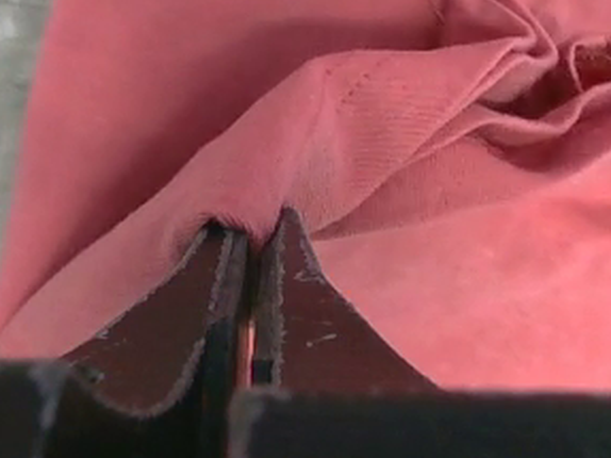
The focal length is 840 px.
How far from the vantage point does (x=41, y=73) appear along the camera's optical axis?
186mm

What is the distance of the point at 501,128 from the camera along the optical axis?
0.577ft

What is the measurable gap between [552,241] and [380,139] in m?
0.08

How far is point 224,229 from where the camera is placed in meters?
0.13

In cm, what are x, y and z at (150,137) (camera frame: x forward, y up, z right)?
(19.9, 2.2, -3.7)

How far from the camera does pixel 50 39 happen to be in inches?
7.19

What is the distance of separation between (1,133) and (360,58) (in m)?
0.09

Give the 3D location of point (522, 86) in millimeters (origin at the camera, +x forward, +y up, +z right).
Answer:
(195, 34, 51)

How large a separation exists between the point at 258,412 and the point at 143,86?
0.551 feet

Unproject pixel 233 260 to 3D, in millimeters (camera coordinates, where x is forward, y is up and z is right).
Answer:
(115, -4, -10)

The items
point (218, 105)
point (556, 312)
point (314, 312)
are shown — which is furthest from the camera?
point (556, 312)

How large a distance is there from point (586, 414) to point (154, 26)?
0.17 m

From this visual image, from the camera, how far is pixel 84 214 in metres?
0.20

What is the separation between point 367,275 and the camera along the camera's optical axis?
198mm

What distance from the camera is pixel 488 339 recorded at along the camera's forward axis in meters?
0.23

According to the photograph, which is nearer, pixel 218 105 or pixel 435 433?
pixel 435 433

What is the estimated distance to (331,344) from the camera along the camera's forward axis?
3.44 inches

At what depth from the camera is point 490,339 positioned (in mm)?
227

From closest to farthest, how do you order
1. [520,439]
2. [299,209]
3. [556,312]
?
[520,439], [299,209], [556,312]

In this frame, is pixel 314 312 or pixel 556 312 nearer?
pixel 314 312

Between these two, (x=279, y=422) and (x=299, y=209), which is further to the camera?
(x=299, y=209)

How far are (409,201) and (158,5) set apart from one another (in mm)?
72

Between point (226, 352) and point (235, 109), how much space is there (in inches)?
4.83
